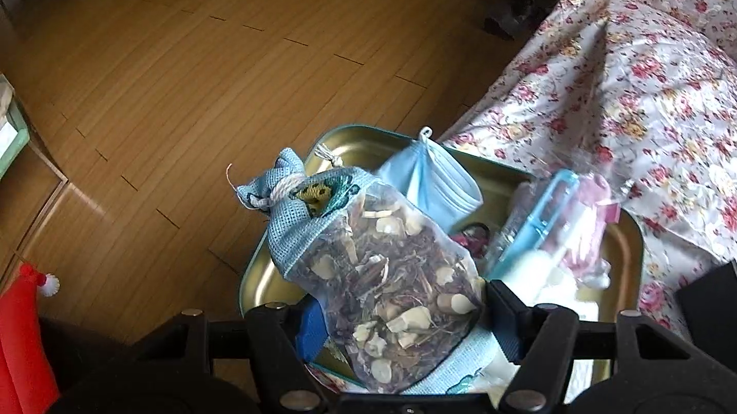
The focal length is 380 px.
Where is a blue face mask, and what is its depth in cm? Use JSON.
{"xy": [436, 181], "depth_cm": 31.0}
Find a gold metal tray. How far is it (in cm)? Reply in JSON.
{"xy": [628, 244], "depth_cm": 30.5}
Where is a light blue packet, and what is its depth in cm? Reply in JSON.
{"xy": [534, 223], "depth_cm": 26.7}
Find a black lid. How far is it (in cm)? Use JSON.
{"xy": [719, 316], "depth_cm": 24.1}
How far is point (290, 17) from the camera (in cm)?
109.0
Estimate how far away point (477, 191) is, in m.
0.313
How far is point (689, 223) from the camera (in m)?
0.325
